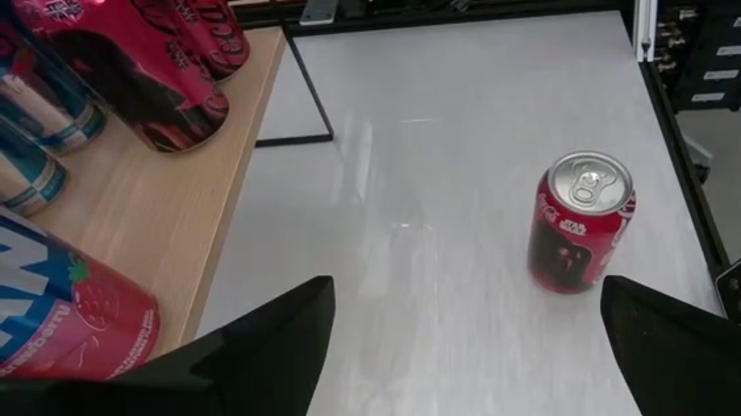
**will need to grip the red Coca-Cola can, how wide is it
A rough figure will do.**
6 centimeters.

